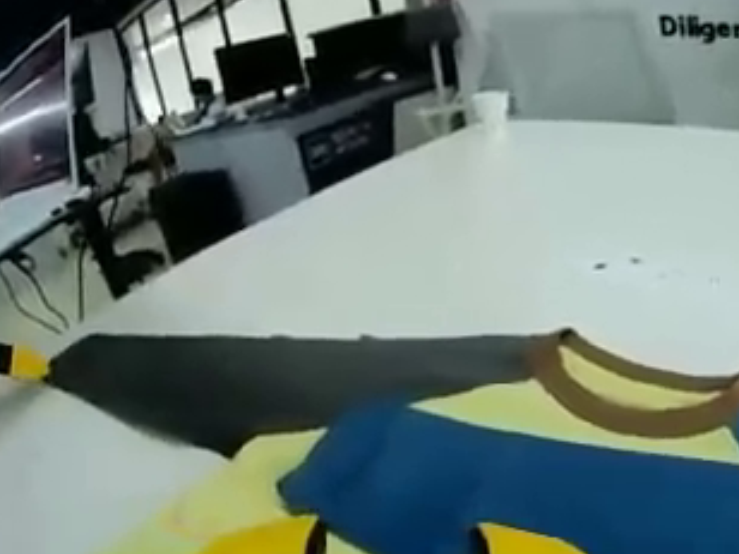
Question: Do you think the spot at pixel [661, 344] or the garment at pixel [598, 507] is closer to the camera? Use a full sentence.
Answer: Of the spot at pixel [661, 344] and the garment at pixel [598, 507], the one in front from the camera's view is the garment at pixel [598, 507].

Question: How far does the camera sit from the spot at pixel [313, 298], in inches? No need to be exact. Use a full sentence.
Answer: The spot at pixel [313, 298] lies at roughly 18 inches from the camera.

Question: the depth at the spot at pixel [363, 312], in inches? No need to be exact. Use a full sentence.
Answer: The distance between the lens and the spot at pixel [363, 312] is 16 inches.

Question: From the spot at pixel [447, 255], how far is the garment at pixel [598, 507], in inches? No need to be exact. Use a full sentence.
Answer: From the spot at pixel [447, 255] to the garment at pixel [598, 507] it is 12 inches.

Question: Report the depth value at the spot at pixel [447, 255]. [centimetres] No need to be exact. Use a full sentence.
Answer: Looking through the camera, the spot at pixel [447, 255] is about 48 centimetres away.

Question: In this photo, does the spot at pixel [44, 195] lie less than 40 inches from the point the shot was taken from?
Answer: yes

